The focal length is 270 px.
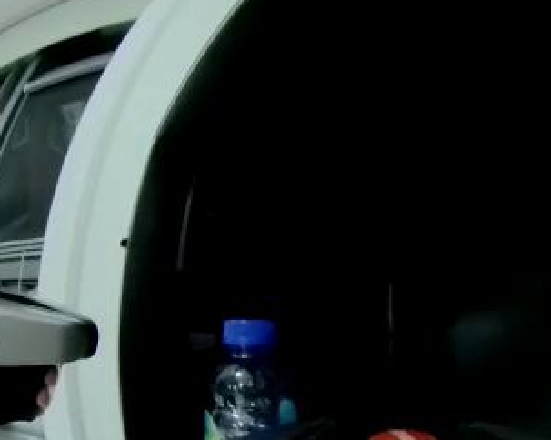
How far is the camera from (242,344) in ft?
0.61

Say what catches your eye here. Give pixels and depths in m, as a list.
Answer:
- blue cap (248,333): 0.189 m

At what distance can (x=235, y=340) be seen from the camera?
0.19m

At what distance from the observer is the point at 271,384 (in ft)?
0.59

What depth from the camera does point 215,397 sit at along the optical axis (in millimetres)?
177
